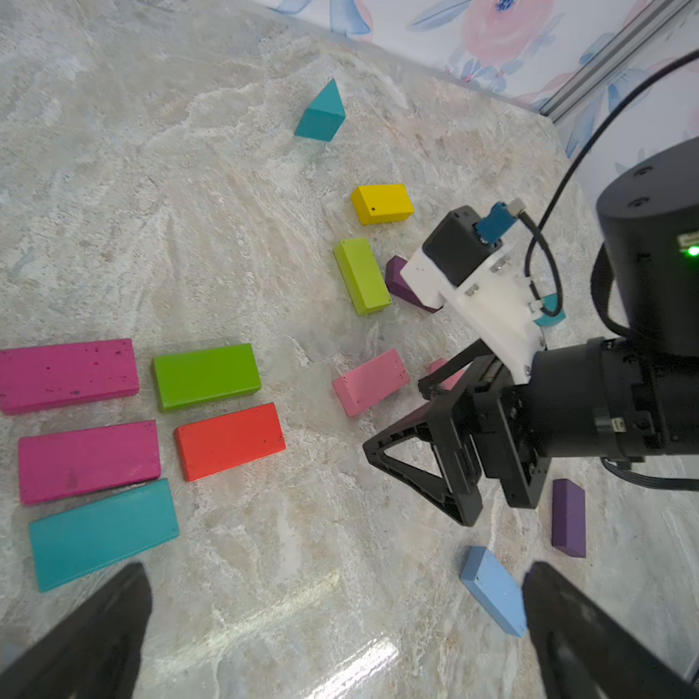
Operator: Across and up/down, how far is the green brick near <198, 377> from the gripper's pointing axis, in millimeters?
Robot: Move 84 millimeters to the left and 28 millimeters down.
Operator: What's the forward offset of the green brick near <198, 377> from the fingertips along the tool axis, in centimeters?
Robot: 14.1 centimeters along the approach axis.
